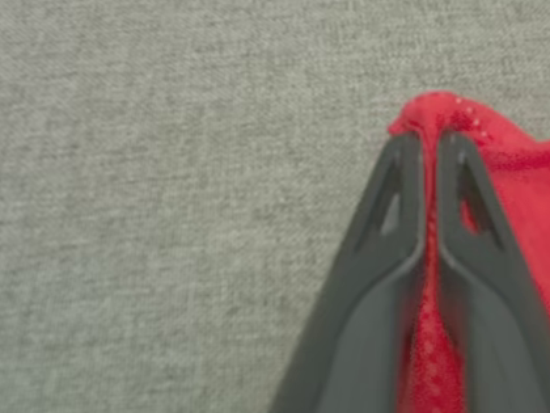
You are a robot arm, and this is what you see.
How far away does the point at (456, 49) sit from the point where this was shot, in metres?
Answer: 0.121 m
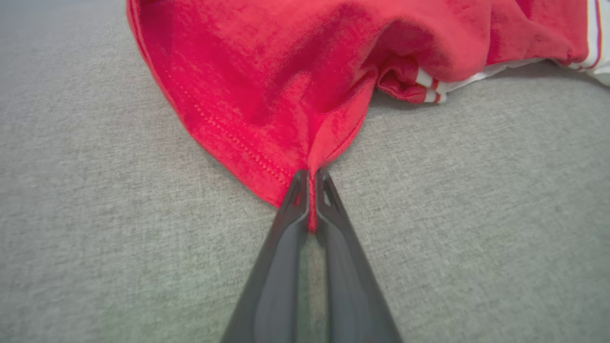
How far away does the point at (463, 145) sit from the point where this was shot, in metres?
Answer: 0.119 m
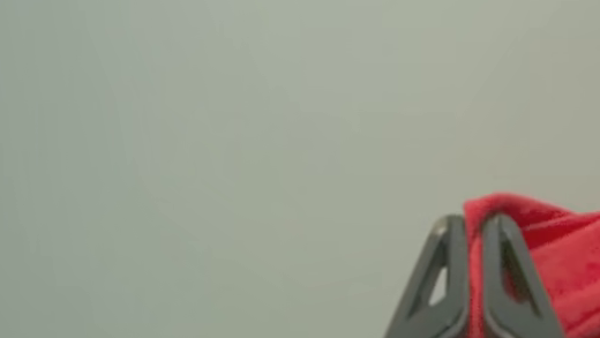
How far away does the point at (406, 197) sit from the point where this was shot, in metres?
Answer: 0.442 m
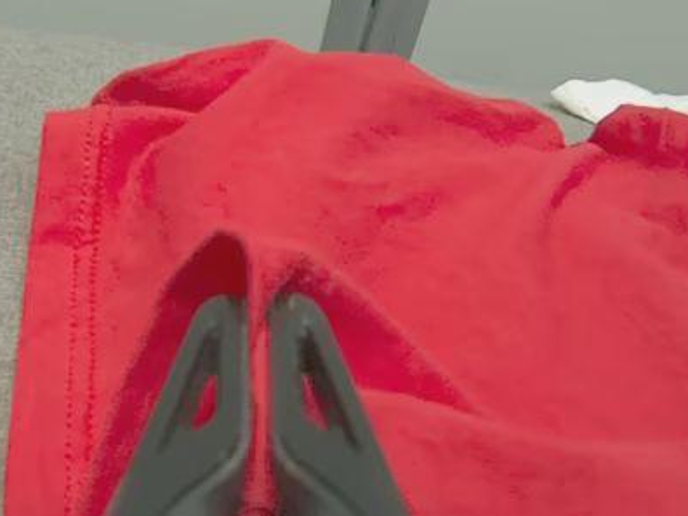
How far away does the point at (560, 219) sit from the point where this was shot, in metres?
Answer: 0.260 m
